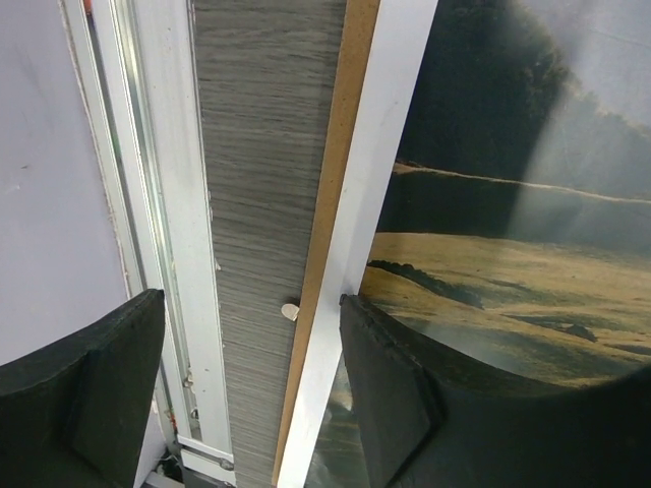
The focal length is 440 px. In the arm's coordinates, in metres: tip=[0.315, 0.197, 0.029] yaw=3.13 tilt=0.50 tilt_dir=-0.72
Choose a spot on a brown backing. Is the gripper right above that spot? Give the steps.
Brown backing: pixel (349, 51)
Spot straight below the gripper: (271, 273)
Gap right in the image ~ 0.022 m
Gap up in the image ~ 0.077 m
Image right, in the arm's axes = (cos(yaw), sin(yaw)) = (cos(3.13), sin(3.13)) = (-1.000, 0.012)
Image up, in the arm's axes = (-sin(yaw), cos(yaw)) = (-0.012, -1.000)
Move = gap right * image right + gap up * image up = 0.022 * (-1.000, 0.012) + 0.077 * (-0.012, -1.000) = (-0.023, -0.077) m
New position = tip + move = (0.315, 0.197) + (-0.023, -0.077) = (0.292, 0.120) m
Length of the move = sqrt((-0.023)**2 + (-0.077)**2) = 0.080 m
Lined up (within 0.02 m)? 0.080 >= 0.02, so no
